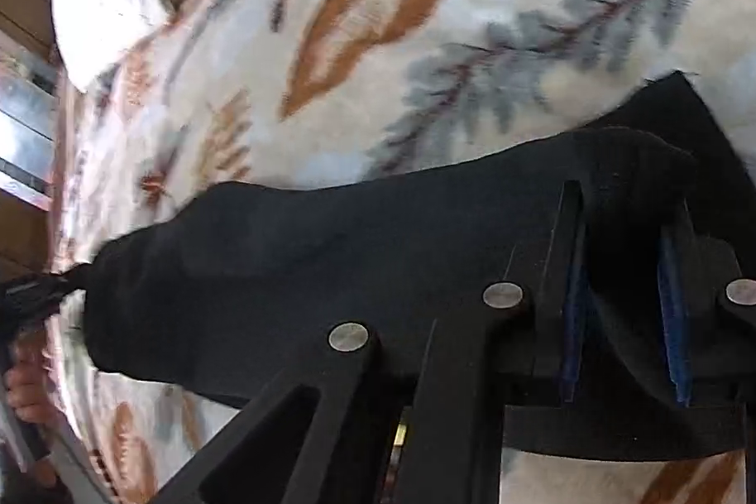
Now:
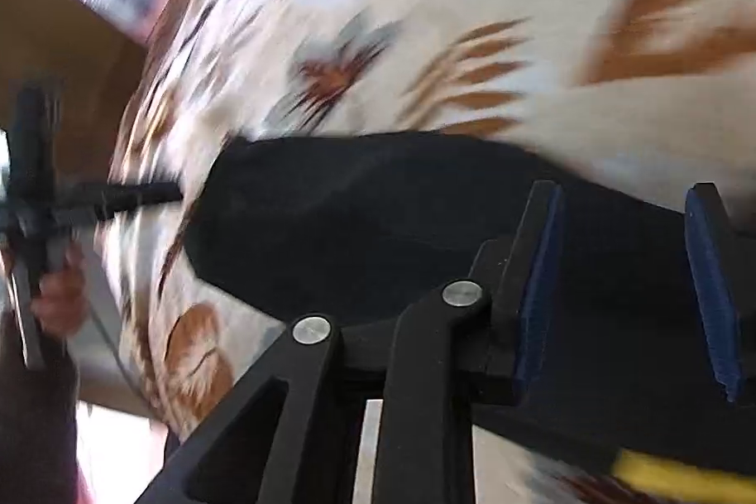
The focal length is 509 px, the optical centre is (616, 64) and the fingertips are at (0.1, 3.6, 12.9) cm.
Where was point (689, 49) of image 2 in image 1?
[335, 66]
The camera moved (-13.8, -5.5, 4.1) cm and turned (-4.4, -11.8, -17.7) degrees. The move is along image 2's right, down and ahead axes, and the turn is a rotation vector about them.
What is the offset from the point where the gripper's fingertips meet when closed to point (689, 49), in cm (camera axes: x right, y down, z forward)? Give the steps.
In image 1: (335, 66)
Lens distortion: too large to triangulate
Estimated depth ≈ 25.8 cm
Right of the camera = (x − centre x) × depth ÷ focal length = (689 − 616) × 25.8 ÷ 509 = 3.7 cm
Down from the camera = (y − centre y) × depth ÷ focal length = (49 − 64) × 25.8 ÷ 509 = -0.8 cm
Offset = (right, down, depth) − fingertips = (3.7, -0.8, 25.8) − (0.1, 3.6, 12.9) = (3.6, -4.4, 12.9) cm
If I closed now, would that point be between the fingertips? no
